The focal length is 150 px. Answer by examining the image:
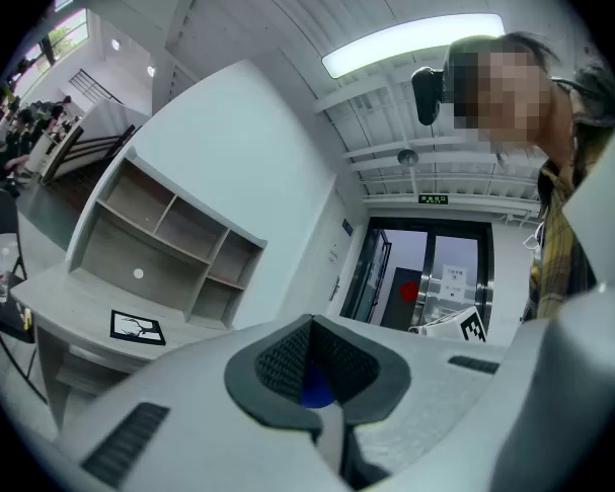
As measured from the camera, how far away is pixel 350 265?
2196mm

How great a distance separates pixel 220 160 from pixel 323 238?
1194mm

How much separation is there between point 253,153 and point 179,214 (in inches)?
24.54

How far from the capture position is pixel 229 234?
0.90 metres

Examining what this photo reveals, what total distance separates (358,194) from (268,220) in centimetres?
159.6

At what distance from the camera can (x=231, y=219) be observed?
900 millimetres

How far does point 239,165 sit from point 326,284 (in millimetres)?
1507

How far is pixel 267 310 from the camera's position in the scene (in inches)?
46.23

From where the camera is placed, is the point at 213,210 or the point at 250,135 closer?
the point at 213,210

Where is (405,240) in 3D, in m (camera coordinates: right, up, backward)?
(1.792, 0.099, -2.496)

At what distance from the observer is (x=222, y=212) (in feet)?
2.79

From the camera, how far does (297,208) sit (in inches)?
50.89

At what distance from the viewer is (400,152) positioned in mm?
1201

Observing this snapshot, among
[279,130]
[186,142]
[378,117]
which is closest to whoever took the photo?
[186,142]

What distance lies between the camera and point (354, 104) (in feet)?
4.01

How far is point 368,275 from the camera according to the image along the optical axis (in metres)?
2.42

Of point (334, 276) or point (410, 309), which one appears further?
point (410, 309)

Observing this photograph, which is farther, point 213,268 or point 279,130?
point 279,130

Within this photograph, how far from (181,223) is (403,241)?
3.06m

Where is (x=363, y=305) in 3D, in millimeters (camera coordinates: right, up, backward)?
(941, -1012, -2410)

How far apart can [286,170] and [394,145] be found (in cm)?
123.8

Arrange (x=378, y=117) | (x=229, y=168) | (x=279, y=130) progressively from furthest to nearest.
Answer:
(x=378, y=117)
(x=279, y=130)
(x=229, y=168)

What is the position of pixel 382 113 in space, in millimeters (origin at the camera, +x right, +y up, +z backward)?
(778, 1391, -1197)
